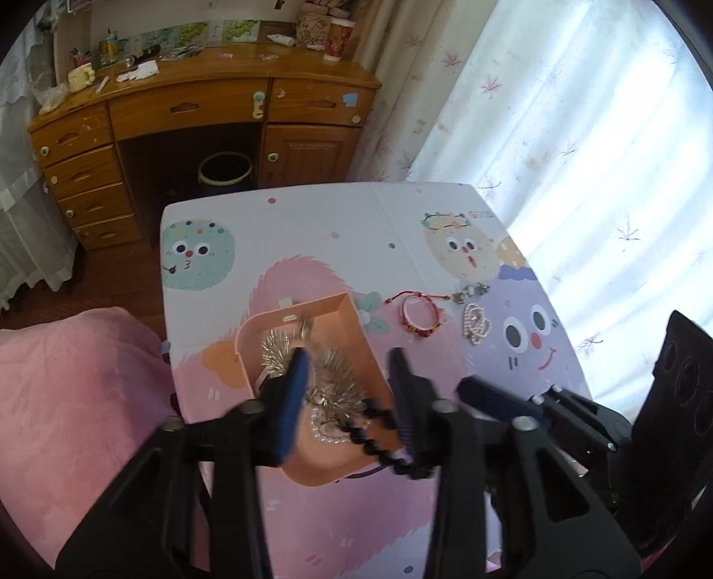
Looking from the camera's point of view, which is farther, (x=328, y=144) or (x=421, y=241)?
(x=328, y=144)

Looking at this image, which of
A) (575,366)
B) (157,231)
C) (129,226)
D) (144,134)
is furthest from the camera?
(157,231)

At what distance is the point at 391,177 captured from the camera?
805mm

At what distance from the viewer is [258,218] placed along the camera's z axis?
0.38 metres

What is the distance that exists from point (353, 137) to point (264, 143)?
31.4 cm

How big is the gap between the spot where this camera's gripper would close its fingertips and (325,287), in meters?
0.23

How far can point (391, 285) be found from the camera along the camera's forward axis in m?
0.39

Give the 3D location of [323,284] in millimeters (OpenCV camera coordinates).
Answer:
(-35, 6, 356)

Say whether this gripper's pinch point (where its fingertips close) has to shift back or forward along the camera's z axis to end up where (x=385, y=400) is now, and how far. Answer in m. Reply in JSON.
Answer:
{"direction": "forward", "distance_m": 0.134}

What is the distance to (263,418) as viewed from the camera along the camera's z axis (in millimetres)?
74

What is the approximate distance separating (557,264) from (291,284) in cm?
52.8

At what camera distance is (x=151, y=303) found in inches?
33.62

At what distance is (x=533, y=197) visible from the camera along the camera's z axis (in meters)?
0.48

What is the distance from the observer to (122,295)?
82.1 centimetres

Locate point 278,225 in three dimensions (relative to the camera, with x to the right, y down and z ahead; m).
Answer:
(-0.105, -0.080, 0.385)

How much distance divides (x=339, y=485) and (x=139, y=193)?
3.653 ft

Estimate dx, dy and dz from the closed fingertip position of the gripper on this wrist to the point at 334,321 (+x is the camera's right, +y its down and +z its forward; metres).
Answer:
(-0.018, 0.016, 0.199)

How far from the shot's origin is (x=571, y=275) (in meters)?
0.43

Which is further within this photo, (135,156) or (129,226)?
(129,226)

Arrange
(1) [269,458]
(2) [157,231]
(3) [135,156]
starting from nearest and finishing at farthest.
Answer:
(1) [269,458] < (3) [135,156] < (2) [157,231]

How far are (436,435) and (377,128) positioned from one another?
933mm

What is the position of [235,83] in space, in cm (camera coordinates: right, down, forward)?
(-31.9, -54.6, 56.4)

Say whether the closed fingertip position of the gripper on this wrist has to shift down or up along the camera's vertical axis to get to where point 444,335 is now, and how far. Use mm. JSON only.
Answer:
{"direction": "down", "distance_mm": 44}

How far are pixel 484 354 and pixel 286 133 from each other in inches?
32.62

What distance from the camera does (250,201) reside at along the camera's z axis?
0.40 m

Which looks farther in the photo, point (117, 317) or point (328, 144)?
point (328, 144)

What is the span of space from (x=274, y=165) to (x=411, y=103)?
0.51 m
